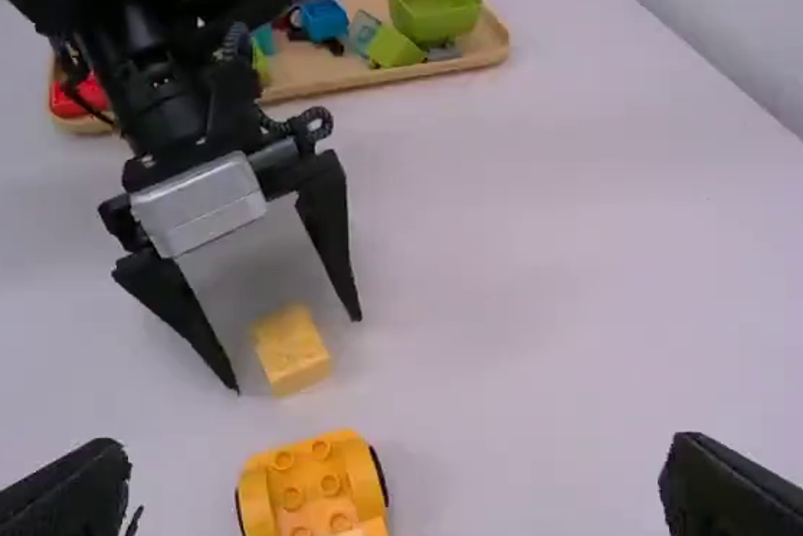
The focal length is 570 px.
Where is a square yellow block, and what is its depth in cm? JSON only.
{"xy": [292, 353], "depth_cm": 27.9}
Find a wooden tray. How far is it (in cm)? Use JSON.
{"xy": [304, 69], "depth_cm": 47.0}
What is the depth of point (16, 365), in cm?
29.3
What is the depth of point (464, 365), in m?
0.297
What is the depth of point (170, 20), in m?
0.258
